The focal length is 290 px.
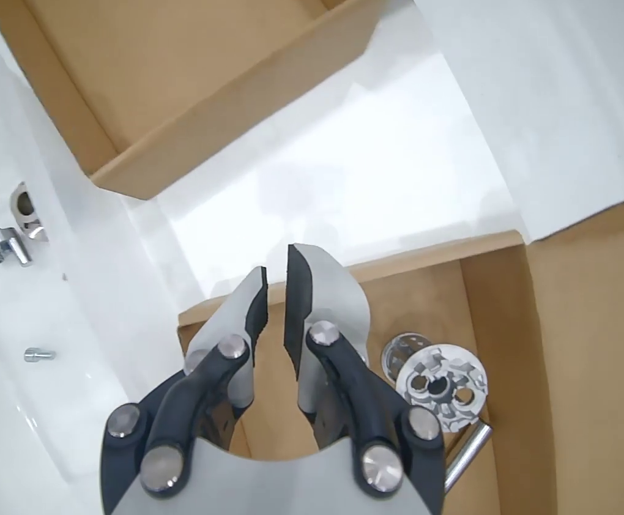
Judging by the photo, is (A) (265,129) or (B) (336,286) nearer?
(B) (336,286)

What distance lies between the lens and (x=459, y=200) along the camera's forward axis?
24.2 centimetres

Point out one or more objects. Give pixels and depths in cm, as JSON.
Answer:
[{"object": "box", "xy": [522, 481], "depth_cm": 22.5}]

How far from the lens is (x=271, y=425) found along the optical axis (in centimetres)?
24.2

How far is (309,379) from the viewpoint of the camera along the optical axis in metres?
0.089

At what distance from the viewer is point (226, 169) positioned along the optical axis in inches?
9.00

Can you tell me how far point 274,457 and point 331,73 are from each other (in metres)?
0.314

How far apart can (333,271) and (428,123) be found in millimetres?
193

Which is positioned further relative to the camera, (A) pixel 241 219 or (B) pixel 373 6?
(A) pixel 241 219

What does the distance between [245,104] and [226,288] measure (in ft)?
0.457

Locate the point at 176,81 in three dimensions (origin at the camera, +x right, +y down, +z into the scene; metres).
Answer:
(-0.110, -0.142, 0.220)

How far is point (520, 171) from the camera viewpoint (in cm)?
24.3

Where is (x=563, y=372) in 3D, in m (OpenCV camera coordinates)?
(0.153, 0.071, 0.183)

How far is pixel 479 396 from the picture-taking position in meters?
0.190

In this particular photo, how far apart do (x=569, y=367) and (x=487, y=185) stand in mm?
139

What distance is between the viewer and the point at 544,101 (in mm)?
240

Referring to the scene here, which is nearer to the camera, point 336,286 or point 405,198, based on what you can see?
point 336,286

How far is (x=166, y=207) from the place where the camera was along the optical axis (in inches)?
9.00
